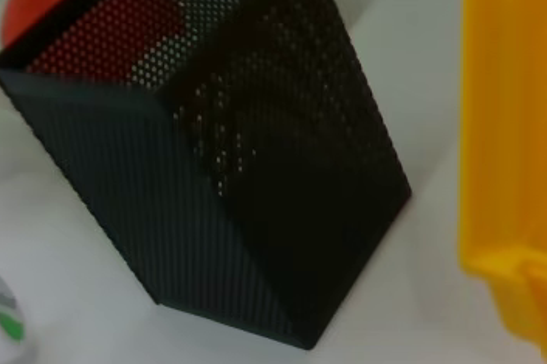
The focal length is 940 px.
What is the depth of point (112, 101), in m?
0.244
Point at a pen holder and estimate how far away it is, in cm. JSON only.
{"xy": [192, 89], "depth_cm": 24.0}
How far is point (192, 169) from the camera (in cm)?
24.9
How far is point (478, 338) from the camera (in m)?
0.275
